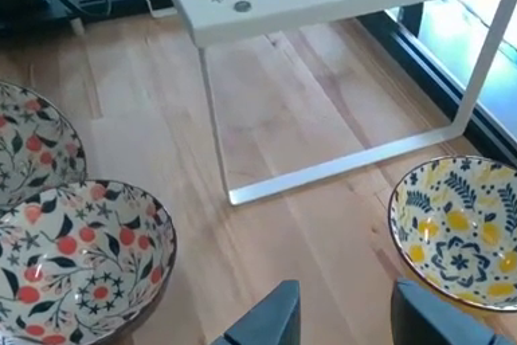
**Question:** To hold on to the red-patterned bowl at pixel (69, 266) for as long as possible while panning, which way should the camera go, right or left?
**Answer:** left

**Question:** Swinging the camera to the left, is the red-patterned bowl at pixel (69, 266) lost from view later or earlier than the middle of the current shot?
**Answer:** later

